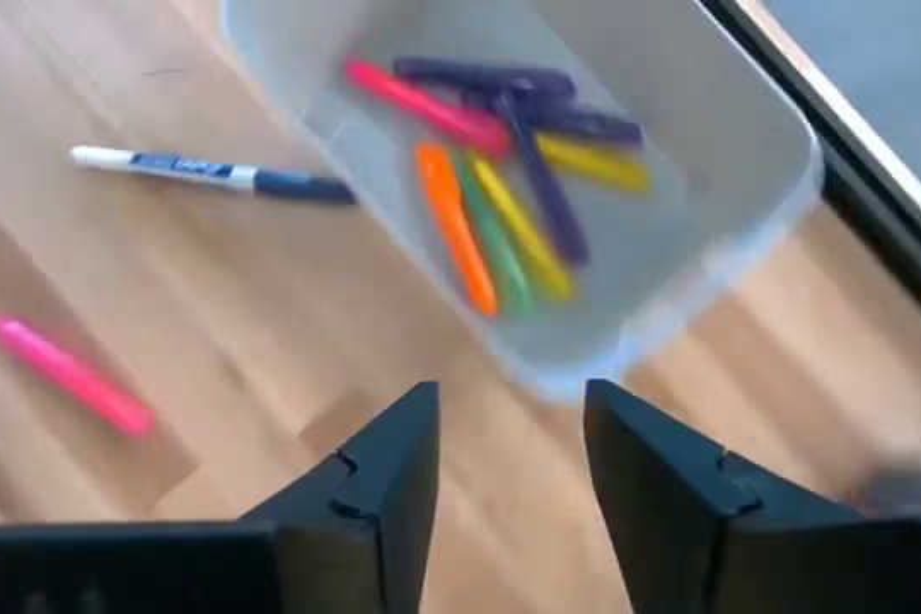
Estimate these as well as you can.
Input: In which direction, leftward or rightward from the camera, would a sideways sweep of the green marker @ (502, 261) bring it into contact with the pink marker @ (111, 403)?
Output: leftward
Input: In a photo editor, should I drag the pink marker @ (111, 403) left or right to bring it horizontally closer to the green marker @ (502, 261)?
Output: right
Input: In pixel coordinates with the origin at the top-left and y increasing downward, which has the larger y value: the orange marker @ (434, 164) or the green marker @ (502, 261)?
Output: the green marker
